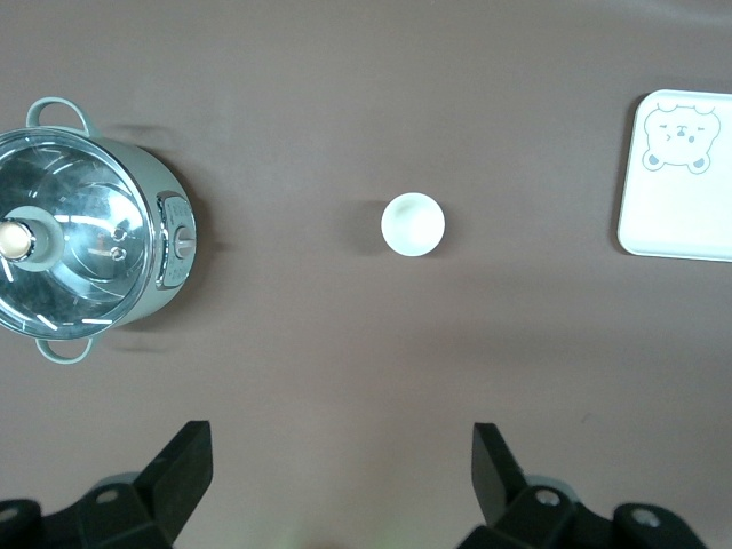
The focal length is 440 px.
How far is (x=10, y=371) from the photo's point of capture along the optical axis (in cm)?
66.6

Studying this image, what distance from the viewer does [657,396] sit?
0.654 meters

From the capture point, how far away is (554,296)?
2.087 feet

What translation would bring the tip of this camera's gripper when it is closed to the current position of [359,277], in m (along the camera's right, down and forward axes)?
(-0.004, -0.065, 0.473)

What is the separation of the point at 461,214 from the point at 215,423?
0.481 meters

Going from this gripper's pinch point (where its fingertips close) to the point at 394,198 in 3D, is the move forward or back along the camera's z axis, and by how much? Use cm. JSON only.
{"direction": "forward", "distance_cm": 45.6}

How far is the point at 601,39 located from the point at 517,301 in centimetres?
36.8

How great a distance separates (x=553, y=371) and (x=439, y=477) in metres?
0.236

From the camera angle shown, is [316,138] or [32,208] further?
[316,138]

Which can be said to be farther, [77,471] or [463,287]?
[77,471]

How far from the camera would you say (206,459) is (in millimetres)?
149

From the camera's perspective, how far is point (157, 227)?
50.4 centimetres

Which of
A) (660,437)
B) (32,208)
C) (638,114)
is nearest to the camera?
(32,208)

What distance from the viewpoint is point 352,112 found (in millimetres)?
604

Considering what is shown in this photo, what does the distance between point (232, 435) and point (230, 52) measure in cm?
55.2

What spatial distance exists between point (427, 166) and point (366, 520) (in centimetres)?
54.8

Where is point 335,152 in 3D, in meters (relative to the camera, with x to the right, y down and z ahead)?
(-0.047, -0.175, 0.612)

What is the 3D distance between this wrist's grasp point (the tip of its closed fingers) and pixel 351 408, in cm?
51.9

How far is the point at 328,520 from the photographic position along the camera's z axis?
0.693m

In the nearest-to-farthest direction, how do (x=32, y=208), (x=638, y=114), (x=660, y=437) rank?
(x=32, y=208) → (x=638, y=114) → (x=660, y=437)

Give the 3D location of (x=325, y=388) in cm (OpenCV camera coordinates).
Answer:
(-6.6, 16.2, 66.2)

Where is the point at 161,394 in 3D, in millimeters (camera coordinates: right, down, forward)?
(-315, 173, 667)

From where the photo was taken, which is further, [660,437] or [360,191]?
[660,437]

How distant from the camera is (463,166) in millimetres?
612

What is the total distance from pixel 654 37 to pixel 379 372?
1.939 feet

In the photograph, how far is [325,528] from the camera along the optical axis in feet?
2.281

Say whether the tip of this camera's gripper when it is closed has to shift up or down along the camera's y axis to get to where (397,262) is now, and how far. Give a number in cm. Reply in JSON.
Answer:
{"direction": "up", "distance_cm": 8.6}
